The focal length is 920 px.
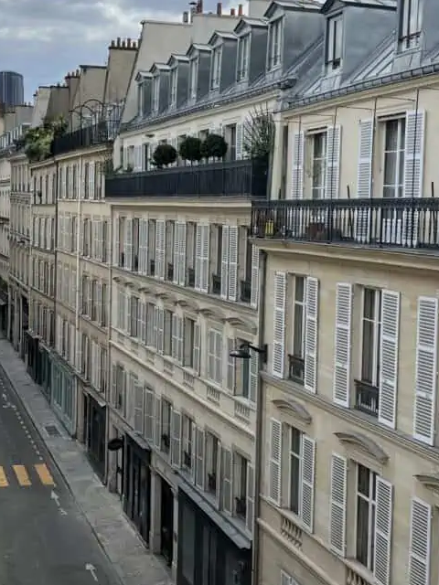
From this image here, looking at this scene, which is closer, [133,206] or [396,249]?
[396,249]

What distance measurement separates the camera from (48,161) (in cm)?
5238

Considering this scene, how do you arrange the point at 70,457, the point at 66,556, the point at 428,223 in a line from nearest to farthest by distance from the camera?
the point at 428,223, the point at 66,556, the point at 70,457

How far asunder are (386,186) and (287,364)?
5110mm

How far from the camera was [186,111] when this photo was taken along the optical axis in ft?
97.6

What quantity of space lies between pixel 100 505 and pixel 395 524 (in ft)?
68.7

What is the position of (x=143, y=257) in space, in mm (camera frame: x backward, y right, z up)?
(-33627, -2802, 1293)

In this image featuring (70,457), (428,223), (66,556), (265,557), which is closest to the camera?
(428,223)

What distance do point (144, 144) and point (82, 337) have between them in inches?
496

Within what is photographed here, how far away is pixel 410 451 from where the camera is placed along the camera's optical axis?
53.5 feet

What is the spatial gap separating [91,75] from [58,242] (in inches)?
361

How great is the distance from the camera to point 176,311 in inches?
1180

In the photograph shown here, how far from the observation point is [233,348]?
24897 mm

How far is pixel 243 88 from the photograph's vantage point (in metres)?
26.5

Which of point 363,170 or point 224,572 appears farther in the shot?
point 224,572

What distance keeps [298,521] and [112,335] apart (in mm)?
18639

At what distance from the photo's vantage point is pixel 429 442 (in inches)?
621

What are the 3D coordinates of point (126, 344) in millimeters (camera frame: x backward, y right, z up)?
(-35795, -3621, -2012)

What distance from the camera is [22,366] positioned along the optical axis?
6094 cm

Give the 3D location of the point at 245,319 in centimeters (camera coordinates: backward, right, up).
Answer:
(-2383, 67, -69)

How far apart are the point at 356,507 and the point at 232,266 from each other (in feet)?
27.3

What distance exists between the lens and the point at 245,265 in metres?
24.2

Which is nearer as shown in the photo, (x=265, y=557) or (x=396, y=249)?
(x=396, y=249)
